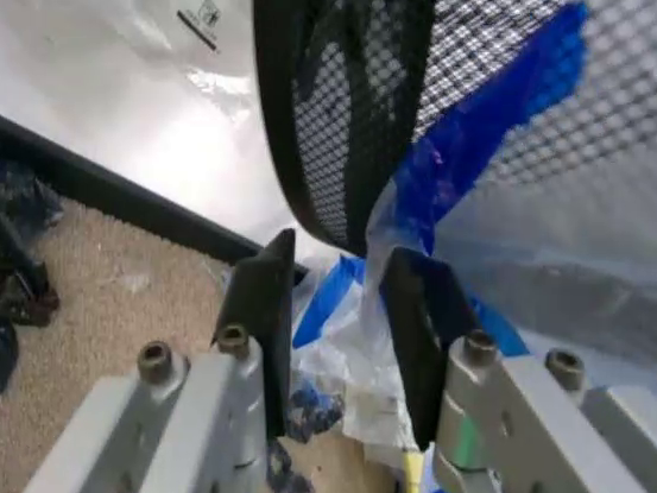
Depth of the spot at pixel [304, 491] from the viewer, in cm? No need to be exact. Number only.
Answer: 54
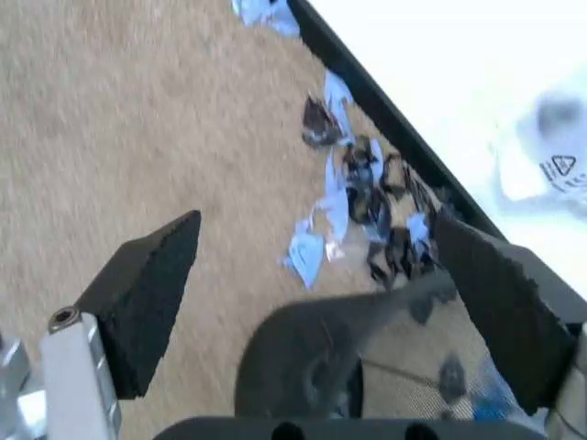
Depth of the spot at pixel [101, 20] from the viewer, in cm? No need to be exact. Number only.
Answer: 36
